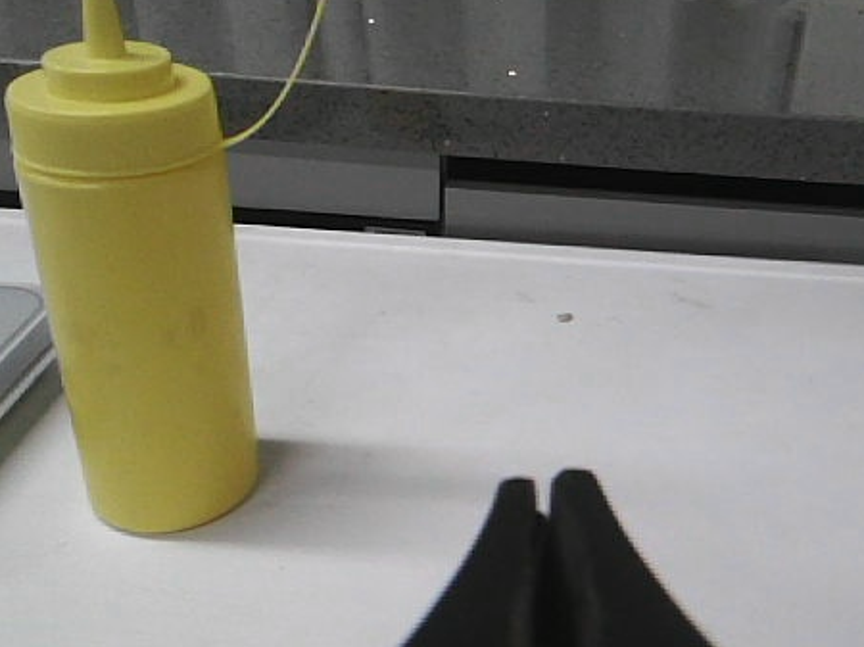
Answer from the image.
Tell the distance of the fingers tips to the yellow squeeze bottle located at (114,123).
A: 8.9 inches B: 14.5 inches
A
